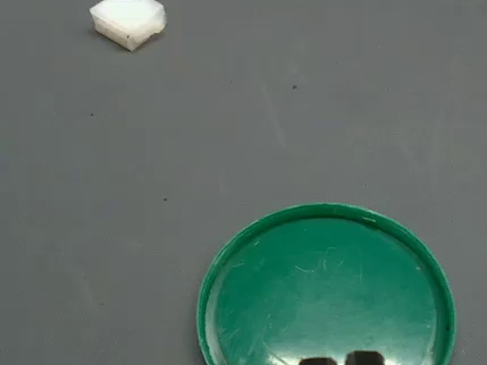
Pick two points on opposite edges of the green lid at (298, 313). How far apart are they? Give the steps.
Physical size ≈ 8.8 cm
Endpoints: (198, 325), (450, 295)
Apparent size = √((450 - 198)² + (325 - 295)²) = 254 px
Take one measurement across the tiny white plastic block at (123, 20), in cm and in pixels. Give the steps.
Physical size ≈ 2.9 cm
Endpoints: (104, 34), (154, 0)
Apparent size = √((154 - 104)² + (34 - 0)²) = 60 px
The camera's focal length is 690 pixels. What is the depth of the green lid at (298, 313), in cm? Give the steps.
Depth = focal length × physical size / apparent size = 690 × 8.8 / 254 = 23.9 cm
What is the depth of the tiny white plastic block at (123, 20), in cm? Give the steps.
Depth = focal length × physical size / apparent size = 690 × 2.9 / 60 = 33.4 cm
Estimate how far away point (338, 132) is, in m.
0.291
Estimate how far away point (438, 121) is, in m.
0.294
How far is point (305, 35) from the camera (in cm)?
32.6
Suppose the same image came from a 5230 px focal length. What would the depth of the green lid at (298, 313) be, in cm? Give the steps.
Depth = focal length × physical size / apparent size = 5230 × 8.8 / 254 = 181.2 cm
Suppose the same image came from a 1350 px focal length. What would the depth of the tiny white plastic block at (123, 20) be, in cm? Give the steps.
Depth = focal length × physical size / apparent size = 1350 × 2.9 / 60 = 65.2 cm
